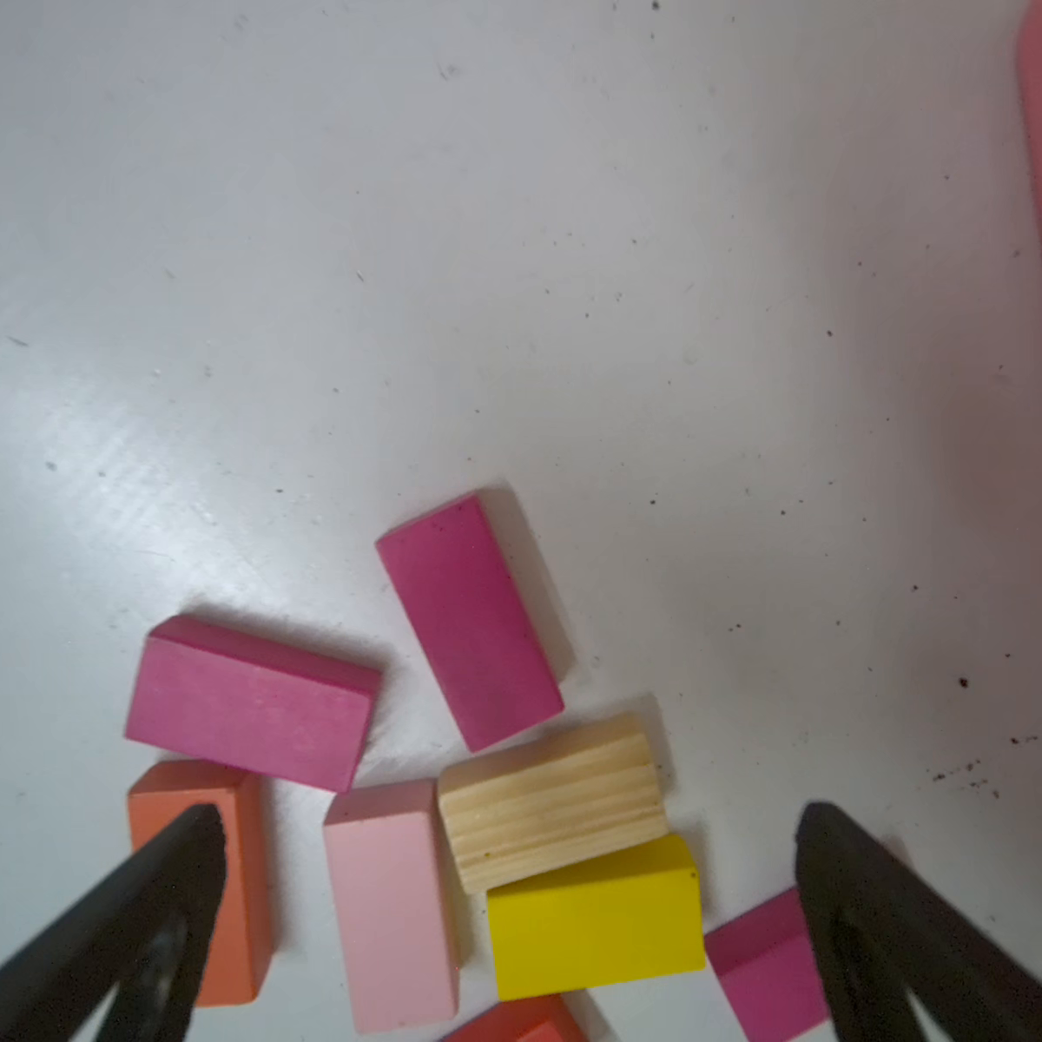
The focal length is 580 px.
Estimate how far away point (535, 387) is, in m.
0.164
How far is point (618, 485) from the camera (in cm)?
16.9
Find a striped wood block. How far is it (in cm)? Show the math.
Location: (549, 803)
Edge pixels: (445, 834), (659, 770)
Size in pixels = √((659 − 445)² + (834 − 770)²) = 223 px
Real size ≈ 6.2 cm
Depth = focal length × real size / size in pixels = 580 × 6.2 / 223 = 16.1 cm
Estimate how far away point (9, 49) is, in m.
0.145
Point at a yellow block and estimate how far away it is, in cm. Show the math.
Location: (595, 918)
Edge pixels: (490, 933), (701, 900)
Size in pixels = √((701 − 490)² + (933 − 900)²) = 214 px
Real size ≈ 6.2 cm
Depth = focal length × real size / size in pixels = 580 × 6.2 / 214 = 16.8 cm
